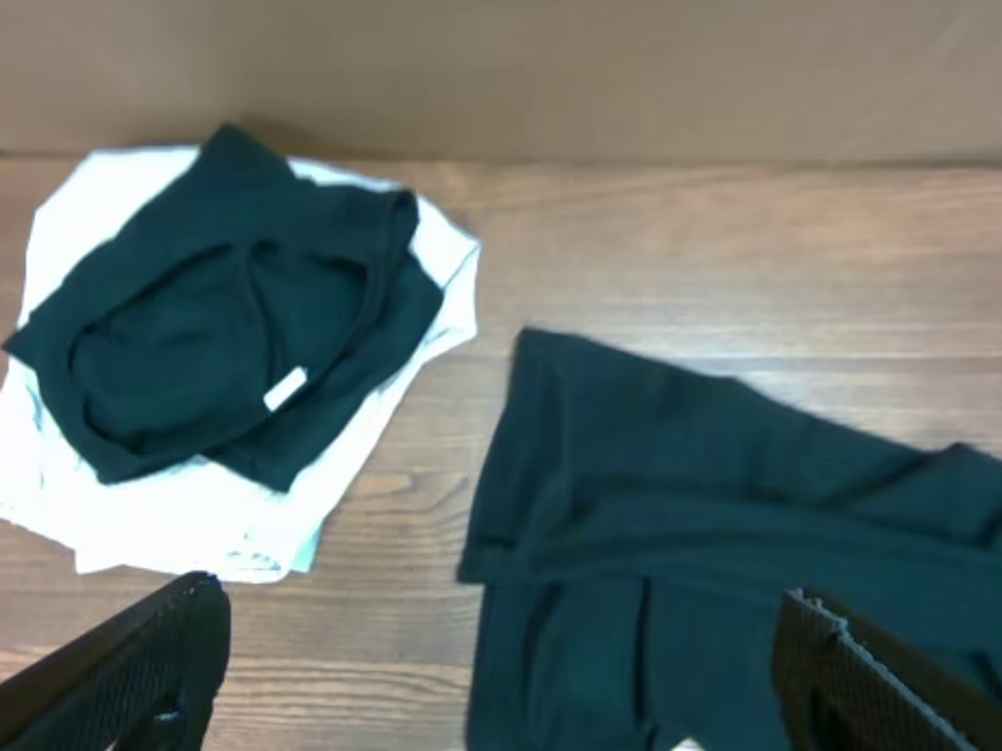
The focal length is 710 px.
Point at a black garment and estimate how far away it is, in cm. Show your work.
Pixel: (258, 281)
Opposite edges: (92, 465), (367, 191)
Size in the image = √((367 − 92)² + (465 − 191)²) = 388 px
True size ≈ 22.3 cm
Distance = focal length × true size / size in the image = 710 × 22.3 / 388 = 40.8 cm
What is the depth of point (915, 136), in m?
0.522
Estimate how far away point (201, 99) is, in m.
0.491
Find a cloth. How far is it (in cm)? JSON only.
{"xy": [190, 519], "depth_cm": 41.5}
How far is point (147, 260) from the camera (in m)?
0.420
